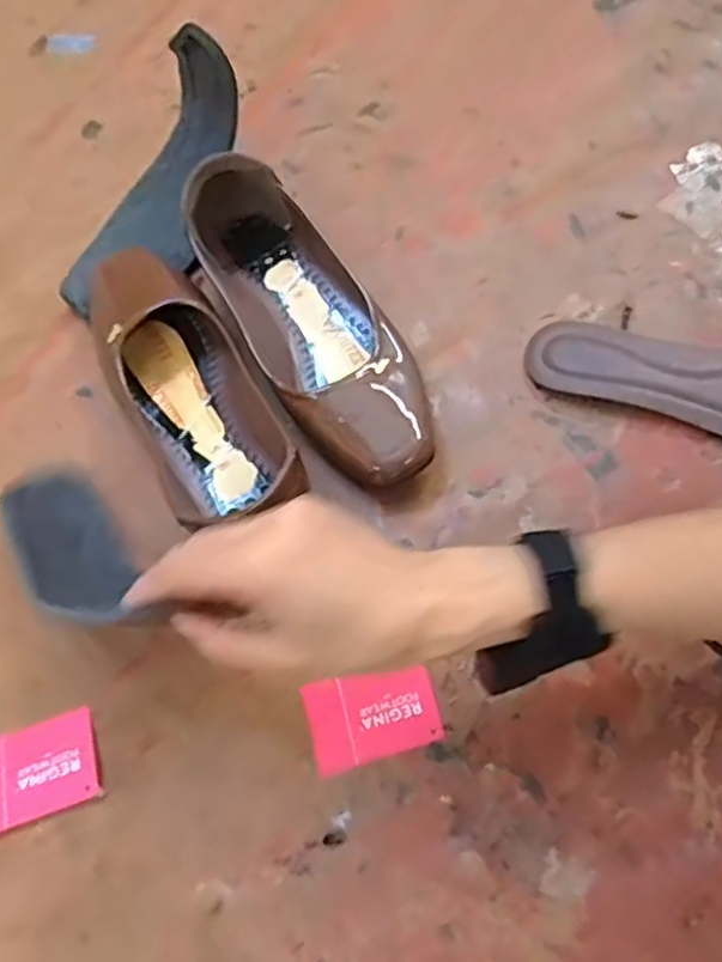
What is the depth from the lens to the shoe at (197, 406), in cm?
50.4
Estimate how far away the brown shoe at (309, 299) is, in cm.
49.8
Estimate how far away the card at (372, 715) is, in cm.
43.9
